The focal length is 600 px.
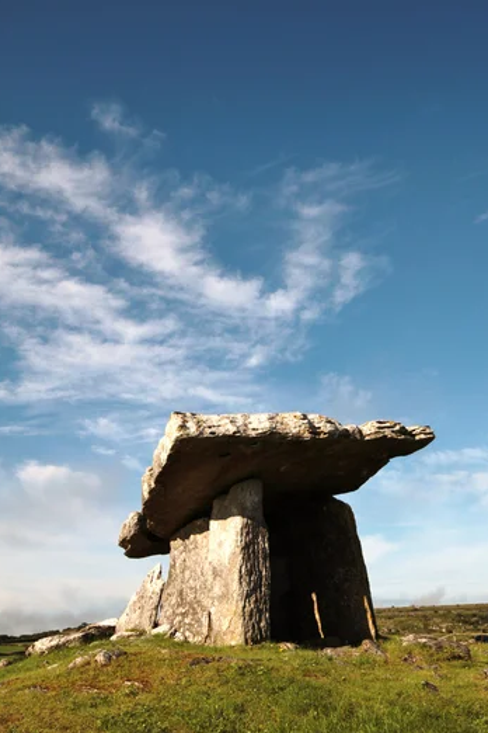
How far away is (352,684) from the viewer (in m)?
12.6

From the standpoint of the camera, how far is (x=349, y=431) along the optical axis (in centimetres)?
1978

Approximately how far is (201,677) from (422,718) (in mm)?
5006

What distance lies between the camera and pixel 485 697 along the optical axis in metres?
11.9

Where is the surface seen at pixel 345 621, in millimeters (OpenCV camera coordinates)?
(3807, 9582, 22714)

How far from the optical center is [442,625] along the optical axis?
42.0m

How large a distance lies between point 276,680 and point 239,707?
1790mm

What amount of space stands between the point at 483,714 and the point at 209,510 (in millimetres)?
13516

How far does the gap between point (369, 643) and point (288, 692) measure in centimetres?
655

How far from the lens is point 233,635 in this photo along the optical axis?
18.2 m

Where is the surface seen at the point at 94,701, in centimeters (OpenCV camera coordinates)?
(-293, 659, 1196)

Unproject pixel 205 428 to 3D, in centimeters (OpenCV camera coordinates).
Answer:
(-117, 194, 1836)

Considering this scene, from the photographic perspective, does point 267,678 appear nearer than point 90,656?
Yes

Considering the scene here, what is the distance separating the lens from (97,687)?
13.2m

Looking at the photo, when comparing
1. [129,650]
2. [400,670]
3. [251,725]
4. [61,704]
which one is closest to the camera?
[251,725]

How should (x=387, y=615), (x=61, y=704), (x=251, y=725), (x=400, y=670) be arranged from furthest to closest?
(x=387, y=615), (x=400, y=670), (x=61, y=704), (x=251, y=725)

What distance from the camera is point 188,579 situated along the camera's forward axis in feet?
73.9

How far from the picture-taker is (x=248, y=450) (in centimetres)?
1924

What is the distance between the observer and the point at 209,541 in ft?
68.2

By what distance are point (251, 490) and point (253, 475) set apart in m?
0.57

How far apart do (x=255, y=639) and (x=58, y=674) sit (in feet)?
19.6

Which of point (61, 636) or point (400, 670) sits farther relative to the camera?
point (61, 636)

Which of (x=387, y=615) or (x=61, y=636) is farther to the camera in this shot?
(x=387, y=615)
